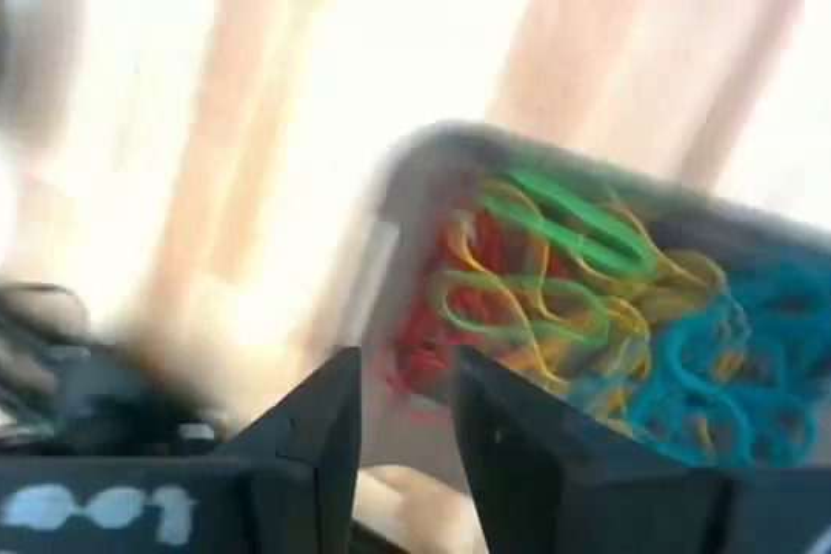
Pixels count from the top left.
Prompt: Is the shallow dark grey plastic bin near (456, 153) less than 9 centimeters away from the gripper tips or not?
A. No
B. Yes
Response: A

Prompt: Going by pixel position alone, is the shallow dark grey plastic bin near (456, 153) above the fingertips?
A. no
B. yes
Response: B

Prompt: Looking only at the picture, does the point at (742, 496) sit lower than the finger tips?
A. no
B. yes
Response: B

